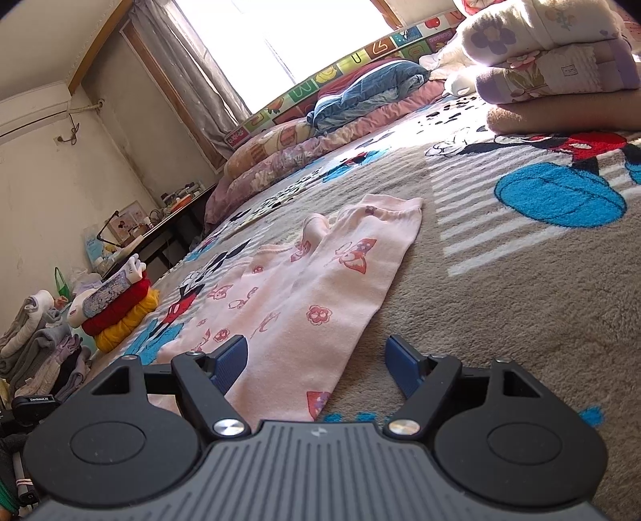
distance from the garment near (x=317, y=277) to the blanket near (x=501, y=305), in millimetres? Approximately 123mm.
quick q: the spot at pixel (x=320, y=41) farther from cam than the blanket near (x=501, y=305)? Yes.
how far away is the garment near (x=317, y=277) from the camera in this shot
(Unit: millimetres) Approximately 207mm.
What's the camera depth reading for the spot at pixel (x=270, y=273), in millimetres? Approximately 332mm.
